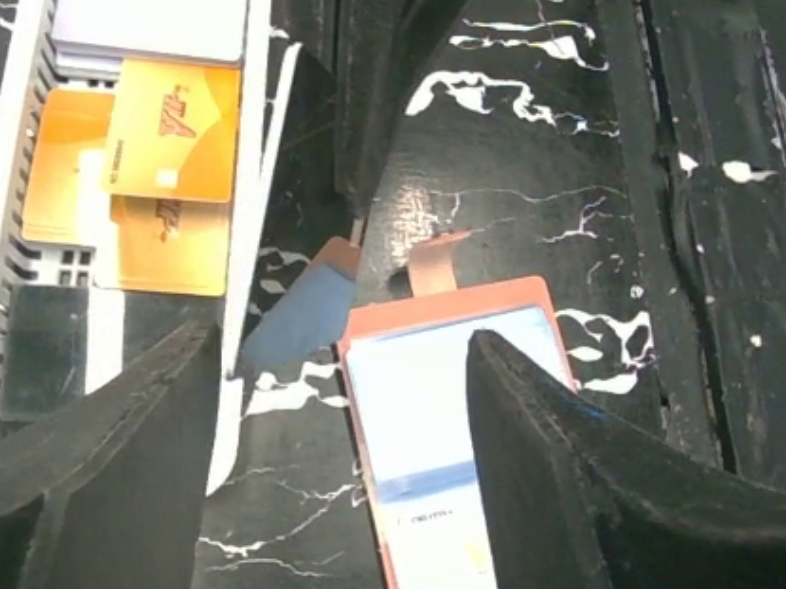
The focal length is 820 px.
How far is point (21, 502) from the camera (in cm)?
7.0
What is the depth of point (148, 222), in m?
0.351
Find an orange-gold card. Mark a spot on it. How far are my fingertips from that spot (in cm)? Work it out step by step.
Where the fingertips would meet: pixel (337, 346), depth ≈ 14.9 cm
Orange-gold card: pixel (173, 127), depth ≈ 35.9 cm
Ahead = object depth - fingertip depth = 35.9 - 14.9 = 21.0 cm
Right of the fingertips ≈ -7.5 cm
Down from the fingertips ≈ -7.0 cm
Distance = √(ahead² + right² + down²) = √(21.0² + (-7.5)² + (-7.0)²) = 23.4 cm
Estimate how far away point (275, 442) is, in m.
0.354
